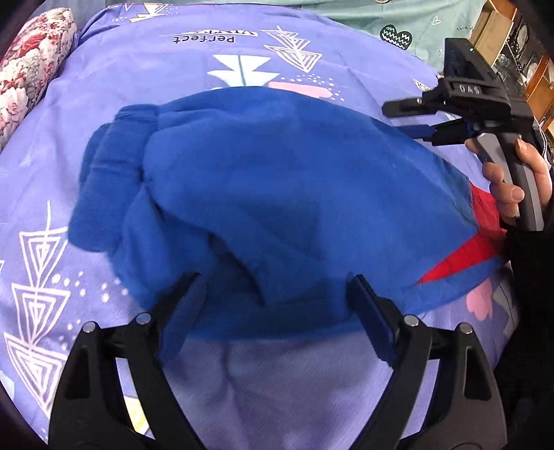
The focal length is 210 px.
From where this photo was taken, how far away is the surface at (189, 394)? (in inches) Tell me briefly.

Relative to the camera, the surface at (189, 394) sits at a depth of 3.0 in.

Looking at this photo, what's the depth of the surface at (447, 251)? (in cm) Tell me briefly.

The surface at (447, 251) has a depth from the camera of 14.5 cm.

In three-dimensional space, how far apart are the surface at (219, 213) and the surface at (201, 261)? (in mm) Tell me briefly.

The real-world distance between the surface at (219, 213) and the surface at (201, 261) is approximately 28 mm.

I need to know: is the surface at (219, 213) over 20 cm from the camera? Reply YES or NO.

NO

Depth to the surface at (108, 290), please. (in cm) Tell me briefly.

In camera coordinates, the surface at (108, 290) has a depth of 10.3 cm.

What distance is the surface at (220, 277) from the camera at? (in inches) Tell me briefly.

The distance from the camera to the surface at (220, 277) is 4.3 in.

